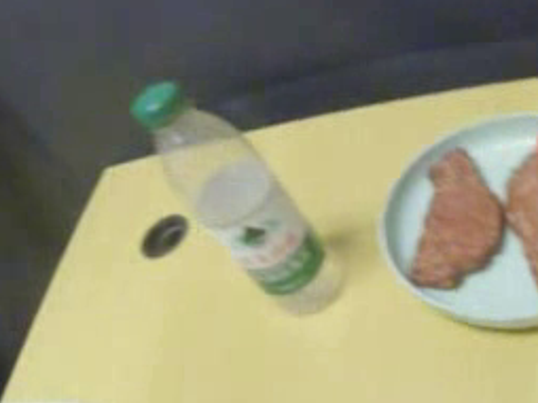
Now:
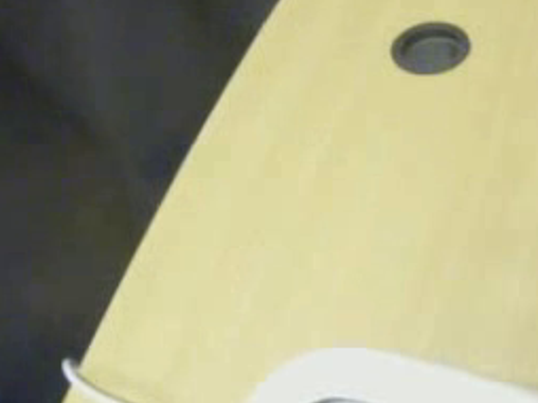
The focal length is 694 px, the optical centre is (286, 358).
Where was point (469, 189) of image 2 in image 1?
[177, 333]
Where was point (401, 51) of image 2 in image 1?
[148, 244]
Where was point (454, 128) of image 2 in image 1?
[170, 294]
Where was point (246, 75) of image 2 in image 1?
[55, 286]
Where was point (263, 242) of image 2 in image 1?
[63, 395]
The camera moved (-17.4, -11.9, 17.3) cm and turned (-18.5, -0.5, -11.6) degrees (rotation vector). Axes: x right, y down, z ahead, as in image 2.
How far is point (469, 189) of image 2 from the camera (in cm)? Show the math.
In image 1: (177, 333)
Lens distortion: too large to triangulate
Depth ≈ 39.5 cm
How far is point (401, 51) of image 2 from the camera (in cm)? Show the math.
In image 1: (148, 244)
Lens distortion: too large to triangulate
Depth ≈ 45.3 cm
